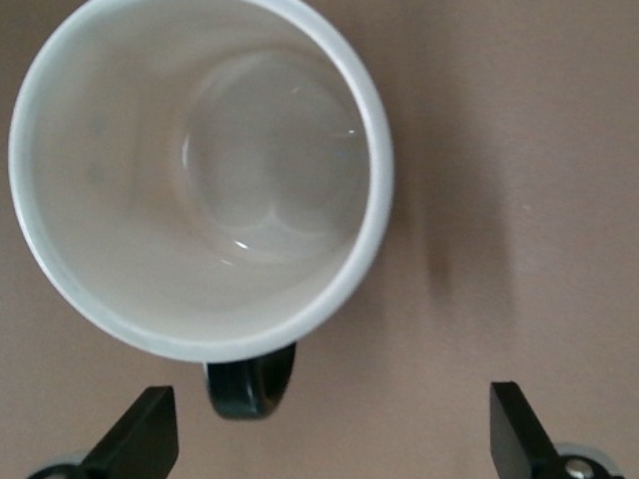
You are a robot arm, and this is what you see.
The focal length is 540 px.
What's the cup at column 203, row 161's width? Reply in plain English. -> Something like 0.101 m.
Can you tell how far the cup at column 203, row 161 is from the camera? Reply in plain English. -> Maybe 0.217 m.
